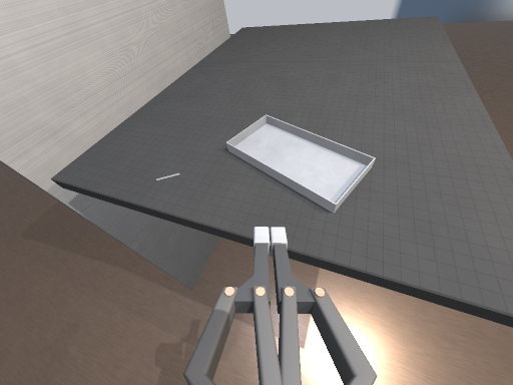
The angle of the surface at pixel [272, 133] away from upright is 90°.
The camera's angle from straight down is 39°.
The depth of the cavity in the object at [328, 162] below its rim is 0.018 meters.
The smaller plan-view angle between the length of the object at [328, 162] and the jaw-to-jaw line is 44°.
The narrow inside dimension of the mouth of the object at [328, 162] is 0.102 meters.
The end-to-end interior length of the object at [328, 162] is 0.211 meters.
